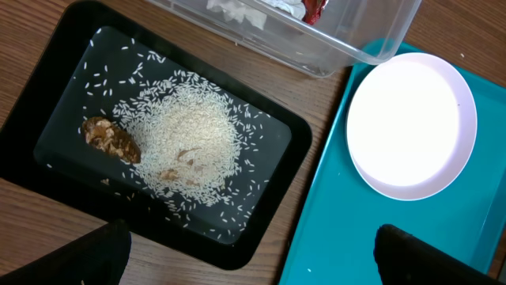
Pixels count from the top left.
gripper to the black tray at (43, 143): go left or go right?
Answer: Left
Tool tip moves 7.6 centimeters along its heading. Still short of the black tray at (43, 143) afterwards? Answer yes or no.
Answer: Yes
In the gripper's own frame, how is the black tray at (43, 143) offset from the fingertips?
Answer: 22.3 centimeters to the left, 4.7 centimeters down, 17.0 centimeters forward
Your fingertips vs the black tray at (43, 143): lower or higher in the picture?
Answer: Lower
